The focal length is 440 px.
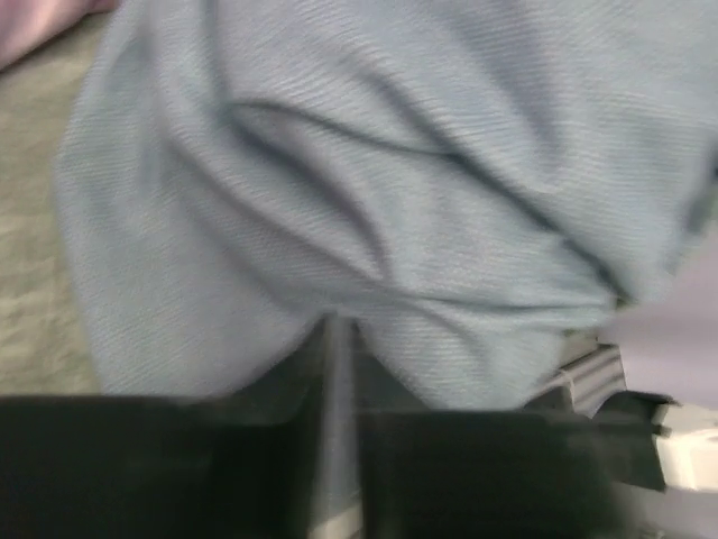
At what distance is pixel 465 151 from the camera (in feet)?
0.469

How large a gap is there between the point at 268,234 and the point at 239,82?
5.3 centimetres

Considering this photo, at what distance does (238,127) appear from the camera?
16.0 centimetres

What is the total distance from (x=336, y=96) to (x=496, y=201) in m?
0.065

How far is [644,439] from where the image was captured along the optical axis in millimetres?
386

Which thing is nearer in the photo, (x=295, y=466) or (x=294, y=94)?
(x=295, y=466)

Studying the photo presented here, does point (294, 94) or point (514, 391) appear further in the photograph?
point (514, 391)

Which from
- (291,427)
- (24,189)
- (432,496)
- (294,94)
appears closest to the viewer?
(432,496)

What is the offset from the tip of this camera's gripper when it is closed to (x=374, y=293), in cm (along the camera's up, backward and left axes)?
(1.0, -0.9, -1.2)

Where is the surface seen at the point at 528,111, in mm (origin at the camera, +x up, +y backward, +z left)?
(53, -145, -57)

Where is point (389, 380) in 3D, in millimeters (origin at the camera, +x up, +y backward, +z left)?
(-22, -91, -7)

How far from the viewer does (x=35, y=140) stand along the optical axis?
0.254m

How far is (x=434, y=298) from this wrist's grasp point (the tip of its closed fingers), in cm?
3.5

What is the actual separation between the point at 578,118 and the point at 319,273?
0.337 feet

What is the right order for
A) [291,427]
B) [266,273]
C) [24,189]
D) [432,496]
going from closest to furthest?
[432,496] < [291,427] < [266,273] < [24,189]

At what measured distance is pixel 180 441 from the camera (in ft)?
0.113

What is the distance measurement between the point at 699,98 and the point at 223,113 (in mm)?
172

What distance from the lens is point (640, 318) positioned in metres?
0.675

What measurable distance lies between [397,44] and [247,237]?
88mm

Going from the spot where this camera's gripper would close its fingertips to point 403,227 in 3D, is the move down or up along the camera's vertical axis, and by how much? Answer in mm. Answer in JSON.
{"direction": "up", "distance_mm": 33}

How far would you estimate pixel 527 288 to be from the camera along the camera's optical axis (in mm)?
161

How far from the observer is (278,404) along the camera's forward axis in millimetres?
76

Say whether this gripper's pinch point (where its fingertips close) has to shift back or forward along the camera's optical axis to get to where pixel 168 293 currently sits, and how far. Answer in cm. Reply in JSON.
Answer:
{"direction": "forward", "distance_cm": 4.7}

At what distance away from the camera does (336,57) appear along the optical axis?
140 millimetres

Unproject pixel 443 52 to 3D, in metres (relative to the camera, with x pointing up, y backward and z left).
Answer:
(0.072, -0.143, -0.028)

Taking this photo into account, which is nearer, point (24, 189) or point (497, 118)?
point (497, 118)

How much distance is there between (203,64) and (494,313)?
0.460 feet
